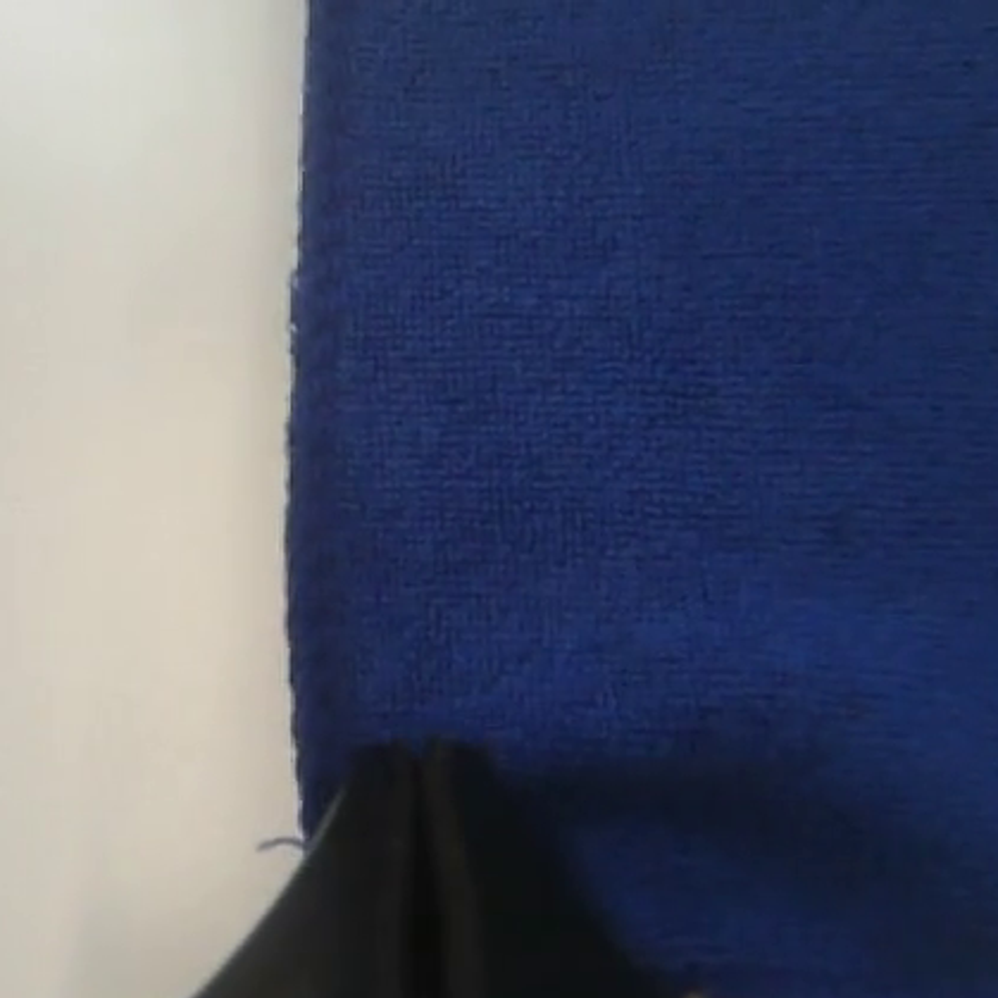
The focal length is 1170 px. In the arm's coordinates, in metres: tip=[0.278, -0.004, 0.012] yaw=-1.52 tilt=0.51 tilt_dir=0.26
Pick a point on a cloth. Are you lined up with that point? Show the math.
Cloth: at (718, 477)
Going straight down, the gripper lands at: (424, 825)
Error right in the picture ≈ 0.032 m
Error up in the picture ≈ 0.036 m
Picture right, in the arm's axes = (cos(yaw), sin(yaw)) = (cos(-1.52), sin(-1.52)) = (0.051, -0.999)
Picture up, in the arm's axes = (-sin(yaw), cos(yaw)) = (0.999, 0.051)
Move = error right * picture right + error up * picture up = 0.032 * (0.051, -0.999) + 0.036 * (0.999, 0.051) = (0.038, -0.030) m
Target = tip + move = (0.278, -0.004) + (0.038, -0.030) = (0.316, -0.034) m
Length of the move = sqrt(0.038^2 + (-0.030)^2) = 0.048 m
Lined up (within 0.02 m)? 0.048 >= 0.02, so no
